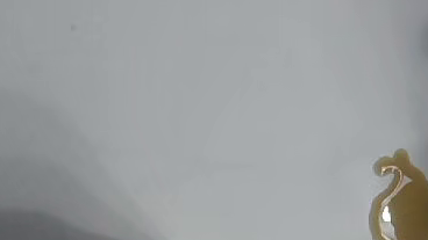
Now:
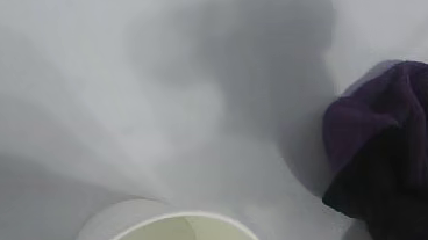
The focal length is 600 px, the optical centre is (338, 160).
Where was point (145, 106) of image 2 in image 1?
[159, 164]
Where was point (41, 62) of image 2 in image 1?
[64, 126]
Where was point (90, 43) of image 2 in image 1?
[108, 108]
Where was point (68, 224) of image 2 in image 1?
out of view
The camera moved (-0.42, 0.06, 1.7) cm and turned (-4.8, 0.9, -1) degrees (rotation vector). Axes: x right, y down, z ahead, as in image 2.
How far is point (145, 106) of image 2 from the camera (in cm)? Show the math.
Match in image 1: (159, 164)
Lens distortion: small
Corrected for the turn = (159, 164) rotated by (4.8, -0.9, 1) degrees = (148, 110)
Disparity in y = 110 − 106 = 4 px, too small to triangulate
Depth by eye ≈ 25.0 cm
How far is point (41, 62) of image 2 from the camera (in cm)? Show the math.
Match in image 1: (64, 126)
Lens distortion: small
Corrected for the turn = (64, 126) rotated by (4.8, -0.9, 1) degrees = (51, 70)
Disparity in x = 51 − 41 = 10 px
Pixels from centre = 51 − 338 = -287 px
Depth = (focal length × move right − pixels from centre × move ahead) / disparity = (600 × (-0.42) − (-287) × 1.7) / 10 = (-252 − (-487.9)) / 10 = 235.9 / 10 = 23.6 cm
